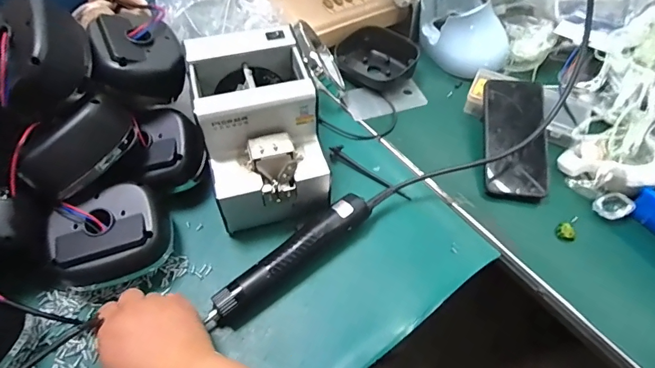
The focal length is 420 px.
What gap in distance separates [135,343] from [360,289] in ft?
0.752

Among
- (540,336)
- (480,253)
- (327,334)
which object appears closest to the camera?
(327,334)

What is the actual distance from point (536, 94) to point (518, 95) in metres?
0.025

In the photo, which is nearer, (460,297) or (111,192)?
(111,192)

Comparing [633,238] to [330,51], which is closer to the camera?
[633,238]

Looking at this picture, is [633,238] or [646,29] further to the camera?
[646,29]

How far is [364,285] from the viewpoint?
0.471 metres

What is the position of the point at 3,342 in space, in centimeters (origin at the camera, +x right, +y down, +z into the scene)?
(-29.5, 14.4, 38.4)

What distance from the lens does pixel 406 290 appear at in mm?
467

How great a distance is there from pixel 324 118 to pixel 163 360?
14.17 inches

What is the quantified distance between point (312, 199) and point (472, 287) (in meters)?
0.571

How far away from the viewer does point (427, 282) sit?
1.543ft

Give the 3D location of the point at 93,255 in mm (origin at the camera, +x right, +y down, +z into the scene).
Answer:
(-230, 71, 415)

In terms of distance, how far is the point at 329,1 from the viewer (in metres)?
0.665

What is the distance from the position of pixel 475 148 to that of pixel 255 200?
0.326 metres

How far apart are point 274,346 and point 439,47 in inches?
19.73

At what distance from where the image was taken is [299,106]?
0.437 meters

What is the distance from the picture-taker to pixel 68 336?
17.07 inches

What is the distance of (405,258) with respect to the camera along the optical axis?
48.9cm

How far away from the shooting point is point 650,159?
503 mm

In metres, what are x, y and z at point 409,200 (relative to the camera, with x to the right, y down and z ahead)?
(0.104, 0.021, 0.531)

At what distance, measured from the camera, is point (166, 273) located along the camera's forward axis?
470mm

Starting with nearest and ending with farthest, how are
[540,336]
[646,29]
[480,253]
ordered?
[480,253]
[646,29]
[540,336]
